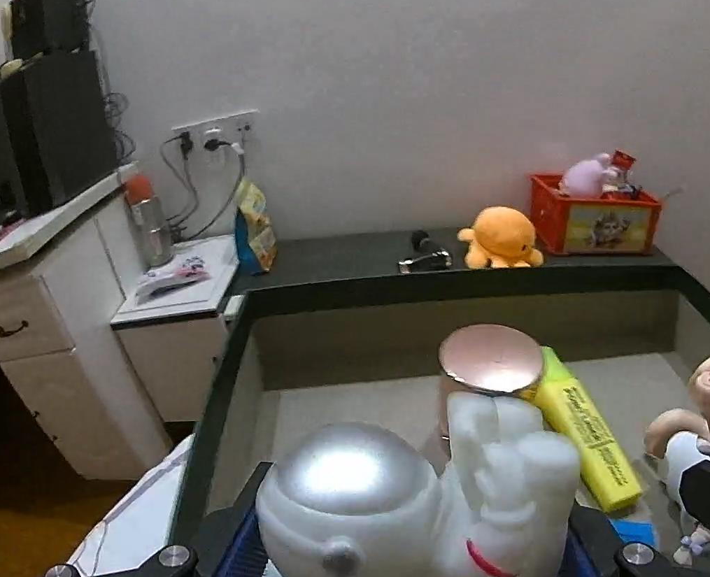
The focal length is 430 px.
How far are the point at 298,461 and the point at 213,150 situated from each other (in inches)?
45.03

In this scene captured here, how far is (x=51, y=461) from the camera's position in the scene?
106.7 centimetres

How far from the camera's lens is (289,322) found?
0.780 ft

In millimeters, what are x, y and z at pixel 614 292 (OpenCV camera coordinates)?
(157, -2, 229)

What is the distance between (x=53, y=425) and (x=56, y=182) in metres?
0.597

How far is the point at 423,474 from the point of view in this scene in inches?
3.12

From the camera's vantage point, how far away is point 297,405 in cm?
23.0

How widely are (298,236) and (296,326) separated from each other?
101.1 cm

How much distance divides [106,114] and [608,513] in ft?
4.187

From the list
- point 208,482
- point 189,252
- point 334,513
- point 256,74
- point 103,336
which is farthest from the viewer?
point 189,252

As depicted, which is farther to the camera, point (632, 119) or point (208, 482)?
point (632, 119)

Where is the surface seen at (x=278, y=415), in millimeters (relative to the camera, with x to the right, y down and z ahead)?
(-43, 68, 224)

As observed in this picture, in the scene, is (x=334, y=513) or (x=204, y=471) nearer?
(x=334, y=513)

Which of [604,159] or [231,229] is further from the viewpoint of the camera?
[231,229]

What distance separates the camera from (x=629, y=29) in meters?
0.869

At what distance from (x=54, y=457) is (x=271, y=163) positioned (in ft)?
3.762

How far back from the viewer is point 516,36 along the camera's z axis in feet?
3.036

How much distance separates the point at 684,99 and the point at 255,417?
143.9 cm

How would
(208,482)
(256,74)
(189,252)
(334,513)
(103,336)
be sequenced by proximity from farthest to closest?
1. (189,252)
2. (256,74)
3. (103,336)
4. (208,482)
5. (334,513)

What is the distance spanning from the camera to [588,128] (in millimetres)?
1033

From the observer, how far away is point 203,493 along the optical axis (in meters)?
0.140

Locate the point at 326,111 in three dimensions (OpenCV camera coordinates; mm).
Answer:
(-82, -459, 1049)

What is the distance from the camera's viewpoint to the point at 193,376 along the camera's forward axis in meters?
0.987
